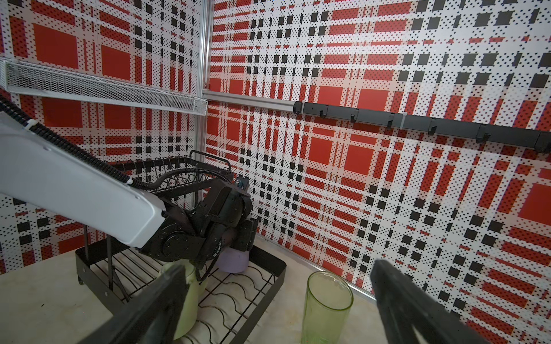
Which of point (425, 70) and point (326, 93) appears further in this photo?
point (326, 93)

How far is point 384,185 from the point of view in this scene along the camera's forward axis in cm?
52.7

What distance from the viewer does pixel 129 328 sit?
62mm

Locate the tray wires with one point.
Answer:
(236, 283)

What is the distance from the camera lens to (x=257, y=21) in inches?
25.58

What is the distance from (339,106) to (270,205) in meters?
0.41

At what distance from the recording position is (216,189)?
0.34 m

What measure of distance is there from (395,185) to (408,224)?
0.333 feet

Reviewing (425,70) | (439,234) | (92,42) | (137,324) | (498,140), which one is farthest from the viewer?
(92,42)

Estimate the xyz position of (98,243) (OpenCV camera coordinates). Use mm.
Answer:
(-440, 170, 472)

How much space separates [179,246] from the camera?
290 mm

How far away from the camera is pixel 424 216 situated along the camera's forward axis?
1.605ft

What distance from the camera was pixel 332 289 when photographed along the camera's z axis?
384 mm

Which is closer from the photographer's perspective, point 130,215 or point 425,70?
point 130,215

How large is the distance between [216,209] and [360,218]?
0.44m

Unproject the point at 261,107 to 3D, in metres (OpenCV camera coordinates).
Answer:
(-0.054, -0.196, 0.655)

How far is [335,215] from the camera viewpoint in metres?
0.62

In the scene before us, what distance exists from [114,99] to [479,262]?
100.9 centimetres

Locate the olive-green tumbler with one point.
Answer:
(326, 307)
